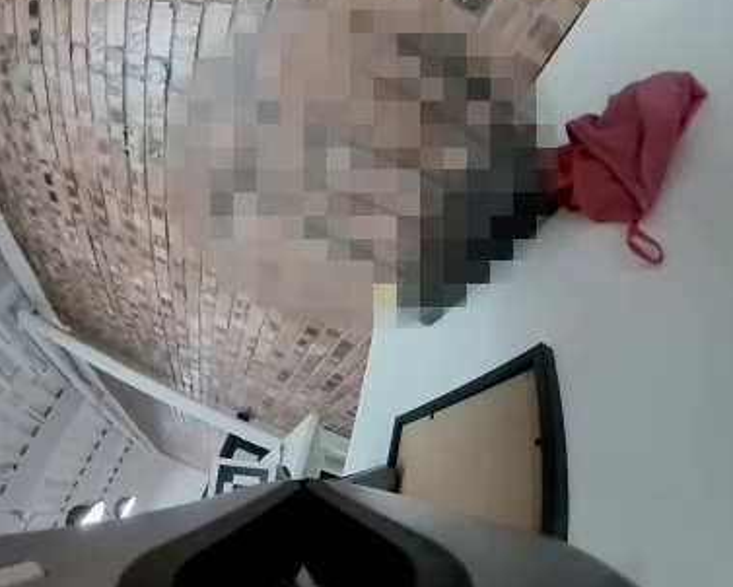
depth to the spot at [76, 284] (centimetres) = 99.5
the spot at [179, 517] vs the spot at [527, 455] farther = spot at [527, 455]
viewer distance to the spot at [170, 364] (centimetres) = 136.2
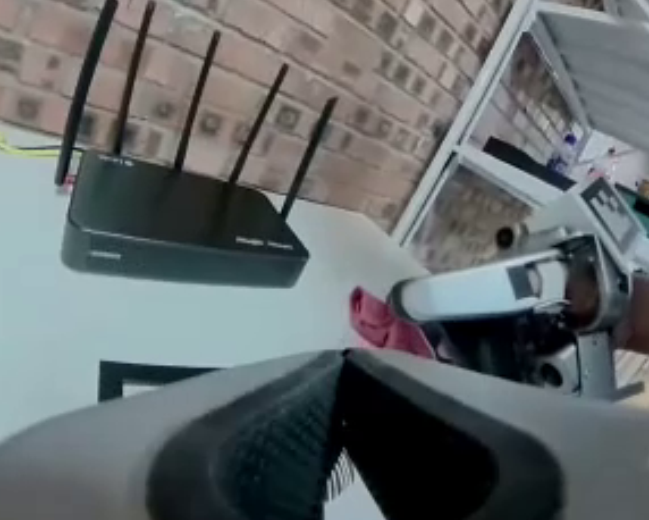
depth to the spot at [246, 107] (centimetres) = 53.5
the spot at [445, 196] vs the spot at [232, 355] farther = spot at [445, 196]
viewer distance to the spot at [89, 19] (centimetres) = 33.8
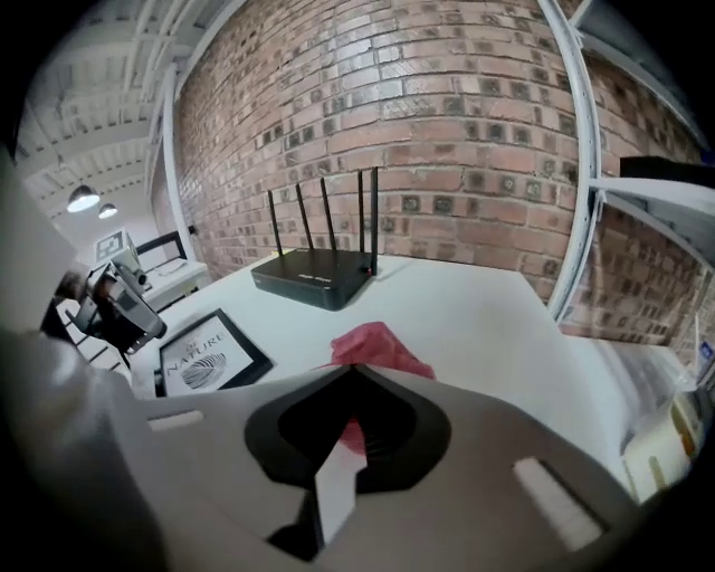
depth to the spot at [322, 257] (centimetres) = 38.8
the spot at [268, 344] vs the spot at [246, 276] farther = spot at [246, 276]
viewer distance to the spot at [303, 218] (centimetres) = 45.2
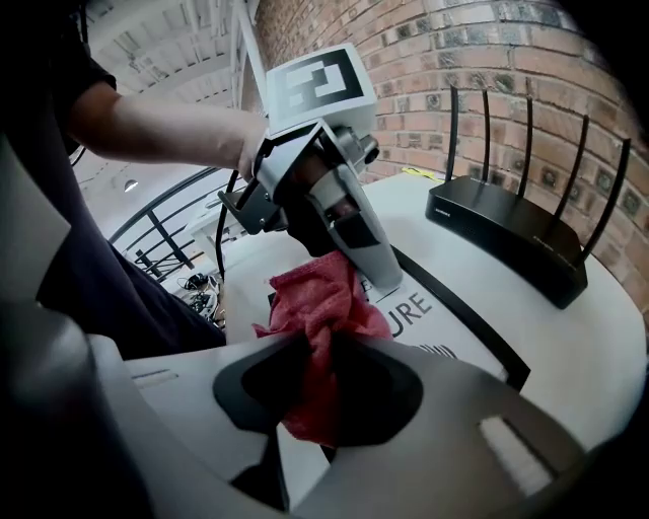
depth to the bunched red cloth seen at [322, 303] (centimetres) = 10.5
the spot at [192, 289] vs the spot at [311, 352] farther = spot at [192, 289]
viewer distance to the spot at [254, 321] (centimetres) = 14.9
